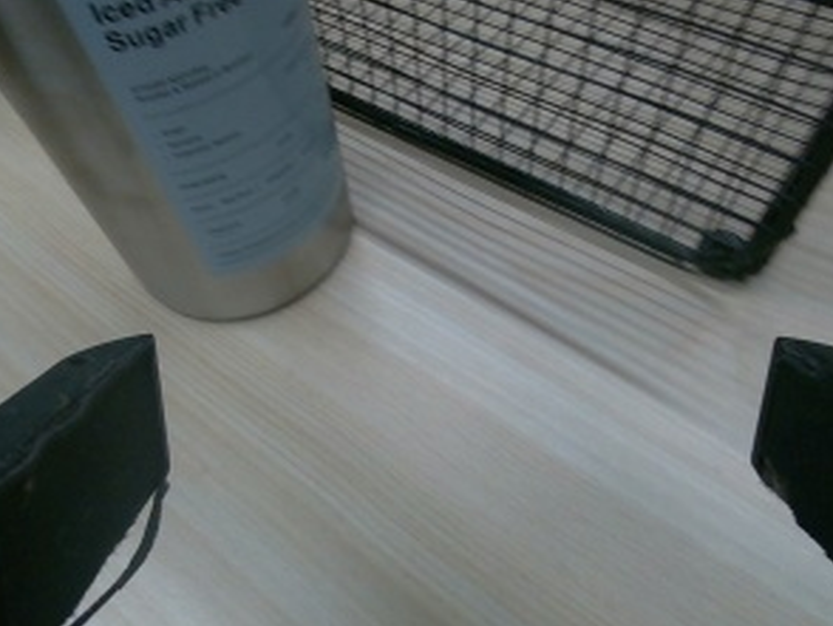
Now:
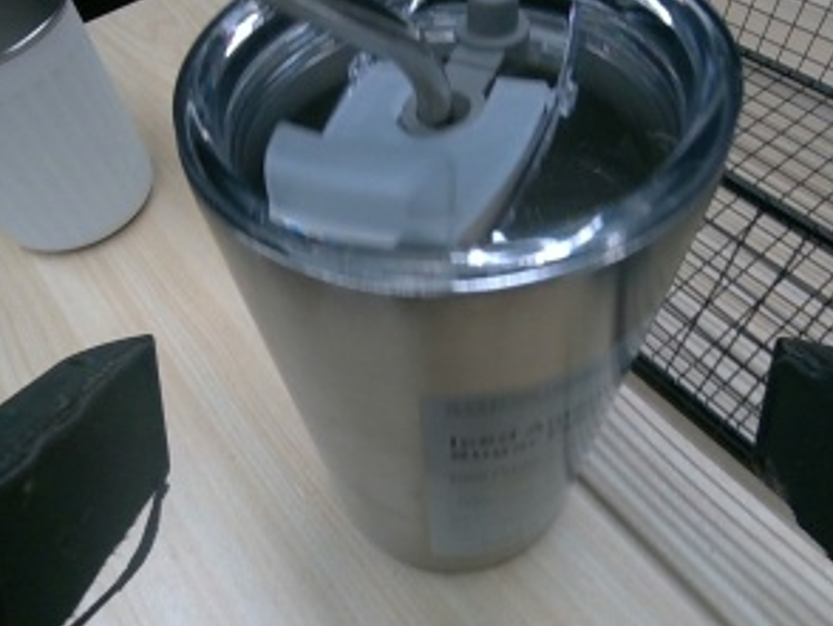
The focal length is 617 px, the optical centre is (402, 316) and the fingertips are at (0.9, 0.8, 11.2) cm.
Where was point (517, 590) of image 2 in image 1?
[313, 319]
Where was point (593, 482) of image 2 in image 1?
[371, 225]
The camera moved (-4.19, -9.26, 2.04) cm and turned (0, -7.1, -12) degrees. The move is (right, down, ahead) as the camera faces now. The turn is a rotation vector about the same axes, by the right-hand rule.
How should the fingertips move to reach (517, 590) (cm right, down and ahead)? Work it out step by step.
Match in image 1: (313, 319)
Lens distortion: small
Corrected for the turn = (313, 319) rotated by (0, 7.1, 12) degrees = (391, 309)
Parallax in y = 309 - 590 = -281 px
Pixels from centre = 309 - 316 = -7 px
Depth = (focal length * move down - pixels from centre * move ahead) / parallax = (617 * (-9.26) - (-7) * 2.04) / (-281) = (-5713.42 - (-14.28)) / (-281) = -5699.14 / (-281) = 20.3 cm
Right of the camera = (x - centre x) * depth / focal length = (517 - 402) * 20.3 / 617 = 3.8 cm
Down from the camera = (y - centre y) * depth / focal length = (590 - 316) * 20.3 / 617 = 9.0 cm
From the fingertips = (right, down, depth) - fingertips = (3.8, 9.0, 20.3) - (0.9, 0.8, 11.2) = (2.9, 8.2, 9.1) cm
Between the fingers? no
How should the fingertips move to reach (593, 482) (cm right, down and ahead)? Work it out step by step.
Match in image 1: (371, 225)
Lens distortion: small
Corrected for the turn = (371, 225) rotated by (0, 7.1, 12) degrees = (467, 228)
Parallax in y = 228 - 482 = -254 px
Pixels from centre = 228 - 316 = -88 px
Depth = (focal length * move down - pixels from centre * move ahead) / parallax = (617 * (-9.26) - (-88) * 2.04) / (-254) = (-5713.42 - (-179.52)) / (-254) = -5533.9 / (-254) = 21.8 cm
Right of the camera = (x - centre x) * depth / focal length = (593 - 402) * 21.8 / 617 = 6.7 cm
Down from the camera = (y - centre y) * depth / focal length = (482 - 316) * 21.8 / 617 = 5.9 cm
From the fingertips = (right, down, depth) - fingertips = (6.7, 5.9, 21.8) - (0.9, 0.8, 11.2) = (5.8, 5.1, 10.6) cm
Between the fingers? no
